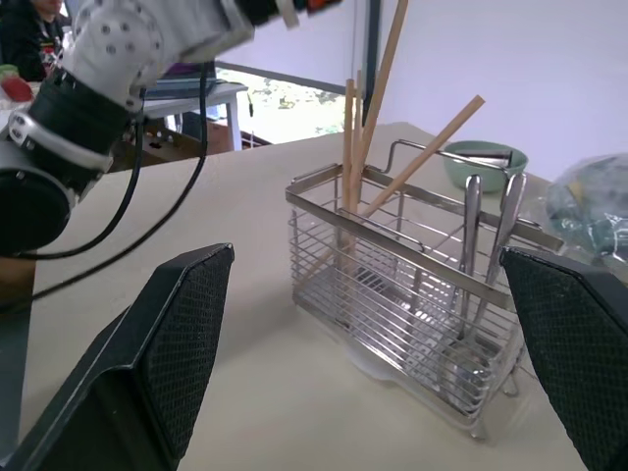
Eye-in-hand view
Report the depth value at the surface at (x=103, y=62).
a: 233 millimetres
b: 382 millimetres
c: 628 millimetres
a
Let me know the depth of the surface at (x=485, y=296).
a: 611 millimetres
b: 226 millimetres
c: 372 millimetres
b
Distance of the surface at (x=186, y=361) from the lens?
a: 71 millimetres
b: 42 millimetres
a
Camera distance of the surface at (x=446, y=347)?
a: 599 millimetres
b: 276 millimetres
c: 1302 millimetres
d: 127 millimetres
b
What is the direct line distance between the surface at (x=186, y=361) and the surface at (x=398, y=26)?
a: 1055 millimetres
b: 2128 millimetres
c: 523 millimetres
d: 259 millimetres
d
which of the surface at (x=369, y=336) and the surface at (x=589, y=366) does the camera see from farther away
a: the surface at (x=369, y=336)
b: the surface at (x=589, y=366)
a
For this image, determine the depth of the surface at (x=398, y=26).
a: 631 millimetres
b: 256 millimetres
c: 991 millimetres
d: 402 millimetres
b
